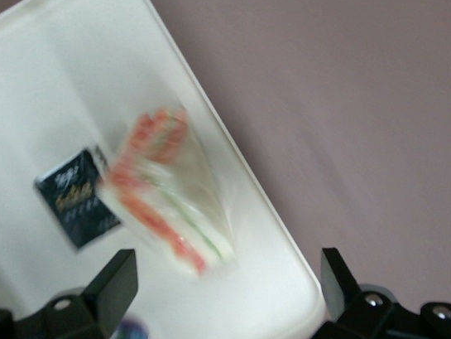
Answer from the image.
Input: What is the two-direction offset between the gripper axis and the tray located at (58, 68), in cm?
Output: left 16.7 centimeters, up 10.2 centimeters
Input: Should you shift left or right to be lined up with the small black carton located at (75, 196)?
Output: left
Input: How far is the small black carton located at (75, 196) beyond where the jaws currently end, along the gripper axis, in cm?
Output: about 10.8 centimeters
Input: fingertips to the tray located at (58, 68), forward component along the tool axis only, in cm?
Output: about 14.5 centimeters
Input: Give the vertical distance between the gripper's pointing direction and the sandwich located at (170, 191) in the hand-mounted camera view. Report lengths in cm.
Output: up 1.4 centimeters
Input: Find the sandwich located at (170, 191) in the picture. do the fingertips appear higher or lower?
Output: lower
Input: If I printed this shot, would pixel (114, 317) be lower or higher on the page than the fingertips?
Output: lower
